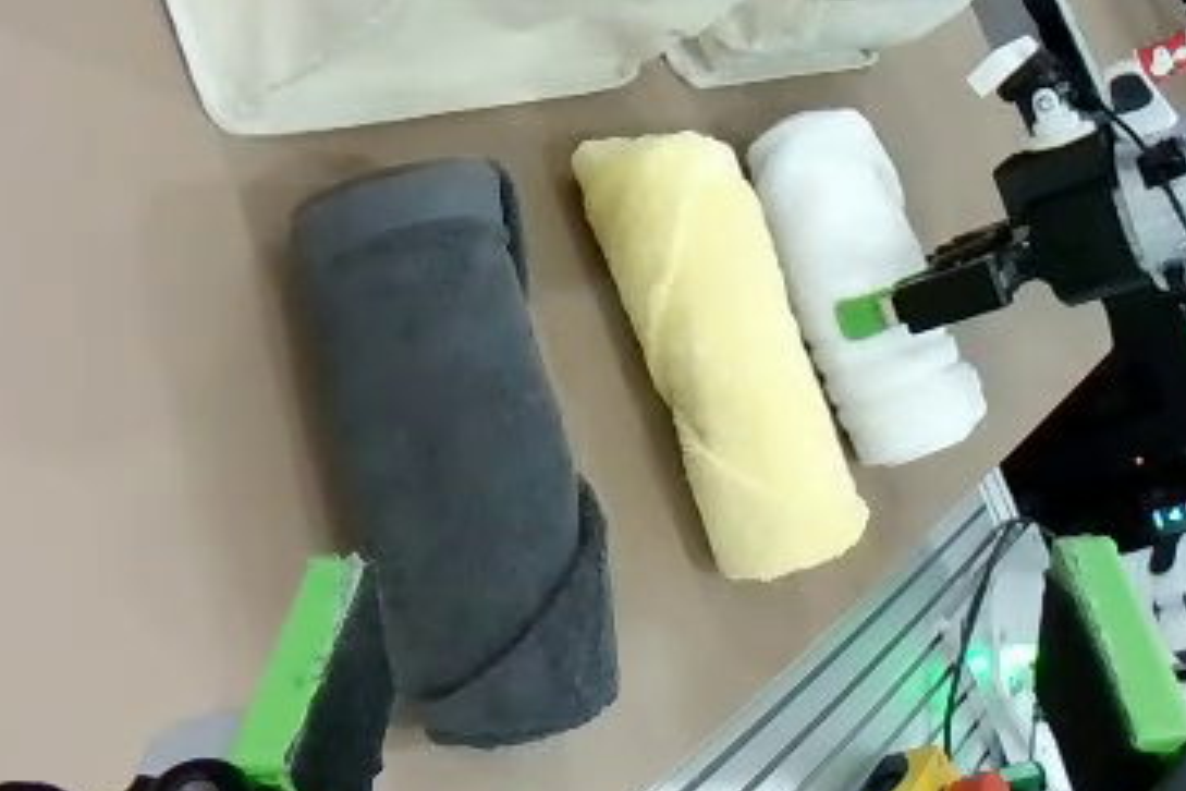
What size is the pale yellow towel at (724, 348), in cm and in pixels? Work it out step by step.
Real size ≈ 21.2 cm
Edge pixels: (647, 138), (805, 567)
Size in pixels = √((805 − 647)² + (567 − 138)²) = 457 px
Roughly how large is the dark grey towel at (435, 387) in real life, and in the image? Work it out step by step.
Real size ≈ 19.8 cm
Edge pixels: (379, 178), (530, 737)
Size in pixels = √((530 − 379)² + (737 − 178)²) = 579 px
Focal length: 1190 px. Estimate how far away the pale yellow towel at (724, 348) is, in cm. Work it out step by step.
Depth = focal length × real size ÷ size in pixels = 1190 × 21.2 ÷ 457 = 55.2 cm
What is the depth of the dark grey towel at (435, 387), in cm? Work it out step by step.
Depth = focal length × real size ÷ size in pixels = 1190 × 19.8 ÷ 579 = 40.7 cm
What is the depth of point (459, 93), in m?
0.526
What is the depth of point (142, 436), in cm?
36.6
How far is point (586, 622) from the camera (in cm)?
39.5
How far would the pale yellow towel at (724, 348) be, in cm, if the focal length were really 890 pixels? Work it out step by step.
Depth = focal length × real size ÷ size in pixels = 890 × 21.2 ÷ 457 = 41.3 cm
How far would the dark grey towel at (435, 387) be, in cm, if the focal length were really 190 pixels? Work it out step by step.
Depth = focal length × real size ÷ size in pixels = 190 × 19.8 ÷ 579 = 6.5 cm
